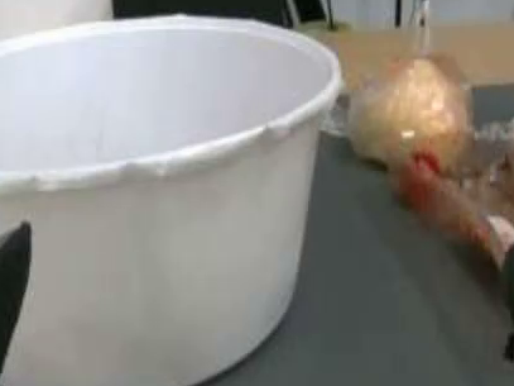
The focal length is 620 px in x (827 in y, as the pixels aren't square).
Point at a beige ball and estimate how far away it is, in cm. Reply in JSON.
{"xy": [417, 112], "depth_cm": 44.5}
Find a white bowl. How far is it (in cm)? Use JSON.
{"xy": [76, 101], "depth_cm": 42.3}
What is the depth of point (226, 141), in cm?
23.6
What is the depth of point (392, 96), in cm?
45.7
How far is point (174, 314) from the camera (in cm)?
26.7
